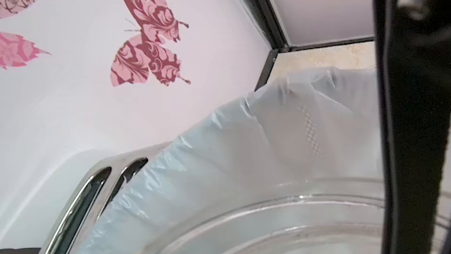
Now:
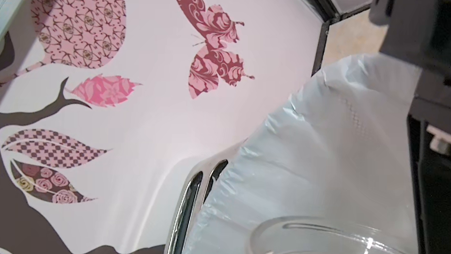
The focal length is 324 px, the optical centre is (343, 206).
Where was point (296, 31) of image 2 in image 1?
[242, 50]
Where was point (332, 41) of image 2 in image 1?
[278, 69]
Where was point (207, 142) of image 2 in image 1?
[120, 139]
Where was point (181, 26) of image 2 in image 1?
[114, 6]
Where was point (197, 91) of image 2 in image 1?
[120, 79]
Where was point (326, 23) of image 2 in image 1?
[275, 50]
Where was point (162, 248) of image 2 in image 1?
[35, 252]
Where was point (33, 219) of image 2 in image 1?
out of view
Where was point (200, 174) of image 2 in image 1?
[107, 170]
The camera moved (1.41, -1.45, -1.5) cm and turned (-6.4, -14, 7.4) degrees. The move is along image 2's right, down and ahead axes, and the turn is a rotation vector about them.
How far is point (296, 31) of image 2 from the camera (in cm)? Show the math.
Match in image 1: (242, 50)
Lens distortion: small, but non-square pixels can throw off triangulation
Depth by eye ≈ 73.6 cm
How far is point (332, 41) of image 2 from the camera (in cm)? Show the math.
Match in image 1: (278, 69)
Lens distortion: small, but non-square pixels can throw off triangulation
Depth by eye ≈ 72.2 cm
